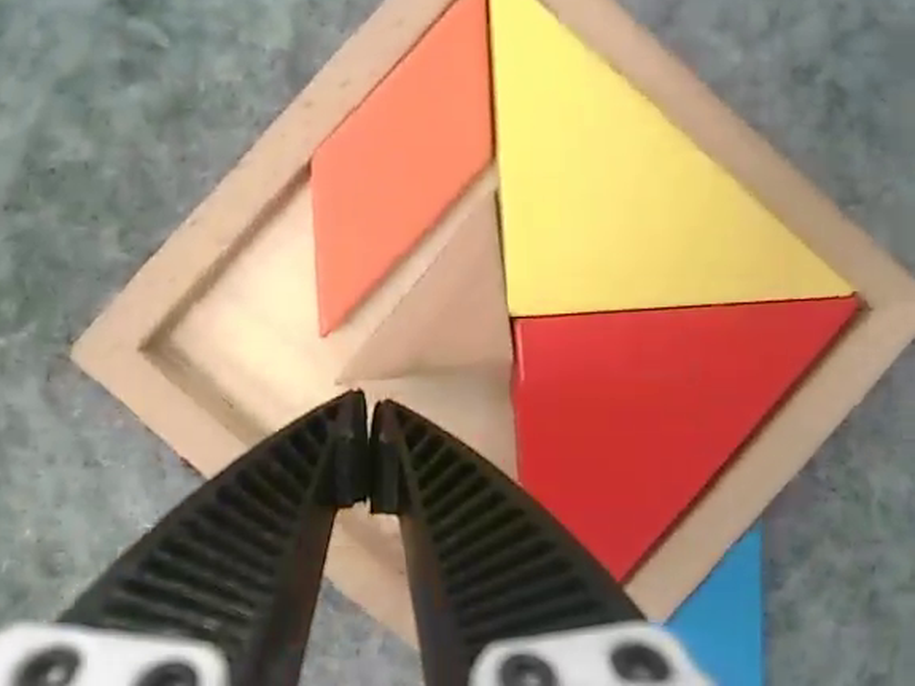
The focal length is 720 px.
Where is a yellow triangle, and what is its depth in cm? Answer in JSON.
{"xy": [622, 217], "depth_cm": 14.3}
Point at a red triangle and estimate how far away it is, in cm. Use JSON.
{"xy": [637, 403], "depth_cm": 14.3}
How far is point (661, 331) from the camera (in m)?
0.143
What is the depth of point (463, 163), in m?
0.144
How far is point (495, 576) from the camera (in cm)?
8.8
